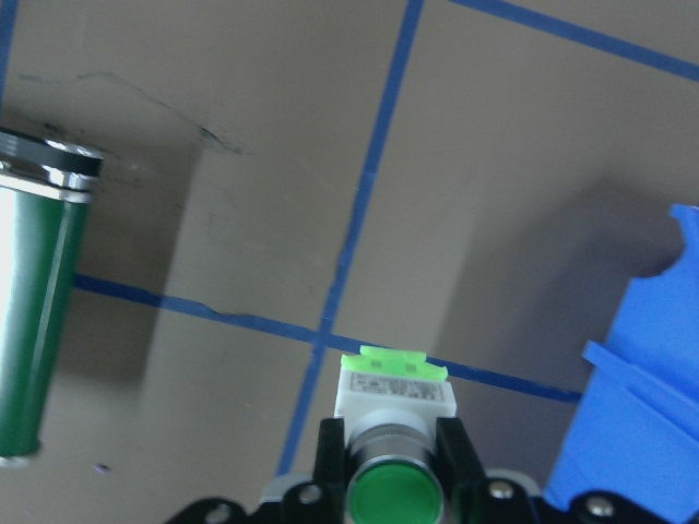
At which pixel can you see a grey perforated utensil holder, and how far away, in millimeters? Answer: I'd need a view that shows the grey perforated utensil holder, and this one doesn't.
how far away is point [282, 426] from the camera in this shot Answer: 364 millimetres
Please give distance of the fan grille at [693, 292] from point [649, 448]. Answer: I can't tell, because I don't see any fan grille.
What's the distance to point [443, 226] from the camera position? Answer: 346 millimetres
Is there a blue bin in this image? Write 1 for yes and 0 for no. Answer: 1
